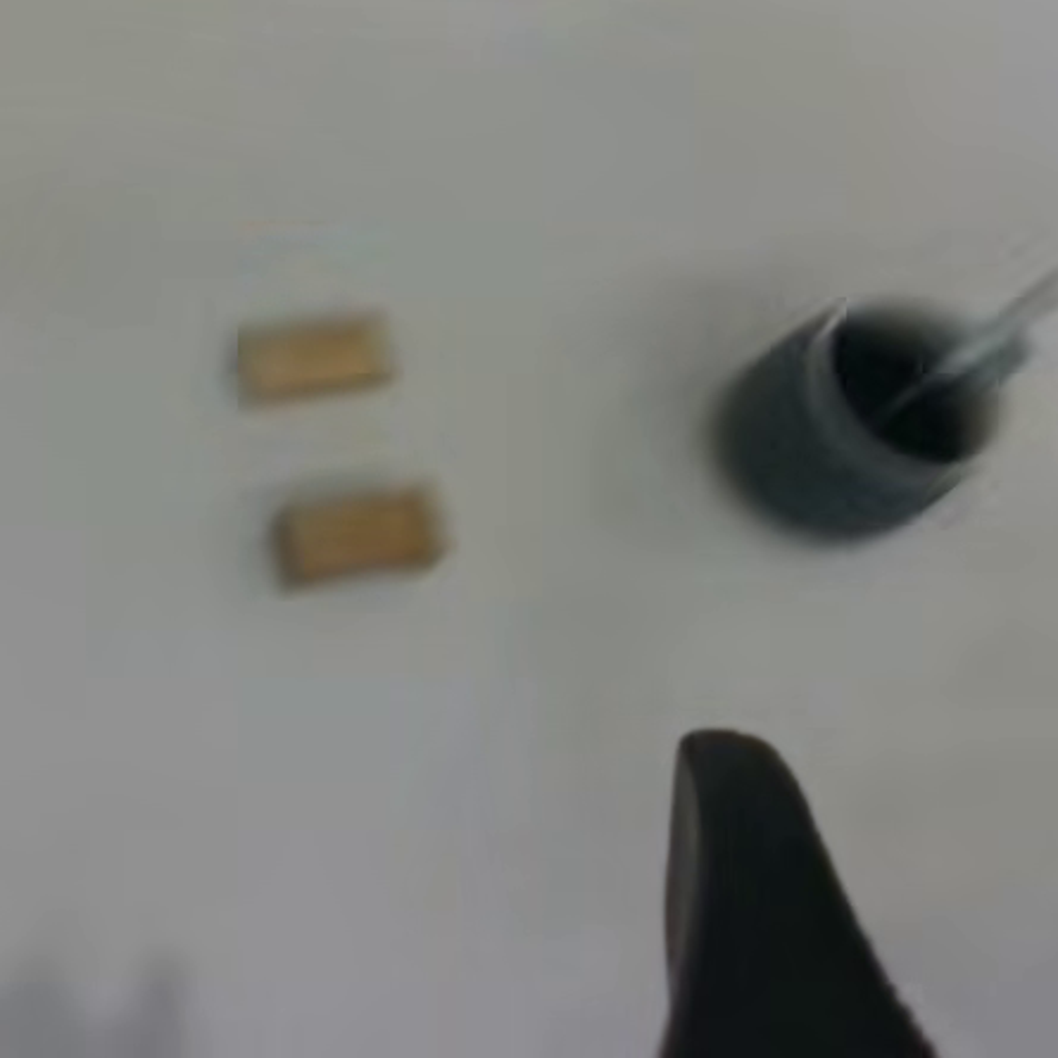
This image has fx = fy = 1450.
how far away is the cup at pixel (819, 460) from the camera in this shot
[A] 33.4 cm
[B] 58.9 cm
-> [B]
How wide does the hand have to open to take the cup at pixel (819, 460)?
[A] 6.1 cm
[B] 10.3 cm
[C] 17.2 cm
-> [B]
